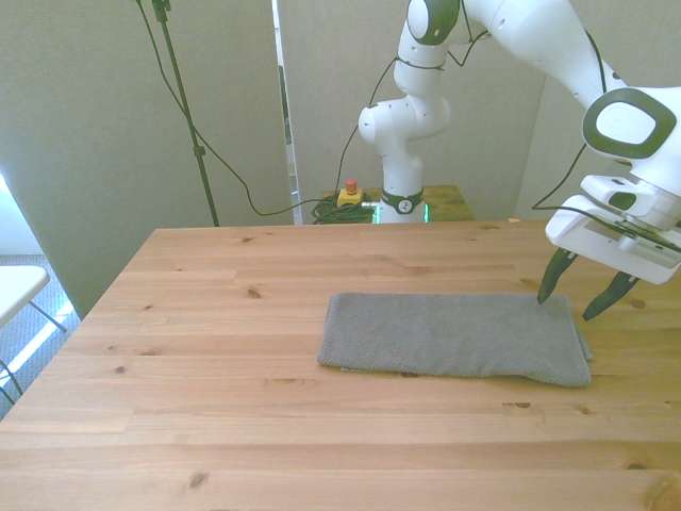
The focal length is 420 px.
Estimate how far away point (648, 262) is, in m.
0.602
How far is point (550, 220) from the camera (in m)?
0.611
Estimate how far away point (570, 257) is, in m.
0.612
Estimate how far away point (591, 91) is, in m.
0.680
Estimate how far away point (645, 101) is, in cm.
53.2
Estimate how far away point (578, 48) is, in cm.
66.1
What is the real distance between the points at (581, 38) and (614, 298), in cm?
41.0
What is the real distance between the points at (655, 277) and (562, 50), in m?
0.378
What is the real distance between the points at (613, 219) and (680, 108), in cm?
15.3
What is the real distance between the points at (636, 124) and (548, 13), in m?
0.221
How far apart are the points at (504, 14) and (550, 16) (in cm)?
6.8
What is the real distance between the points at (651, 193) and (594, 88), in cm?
23.5
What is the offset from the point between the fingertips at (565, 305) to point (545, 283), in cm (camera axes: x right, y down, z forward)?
-3.9, -3.5, -1.4
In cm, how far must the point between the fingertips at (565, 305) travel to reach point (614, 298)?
6.8
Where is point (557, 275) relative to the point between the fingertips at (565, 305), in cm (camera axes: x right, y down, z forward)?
-3.3, -4.9, -3.7
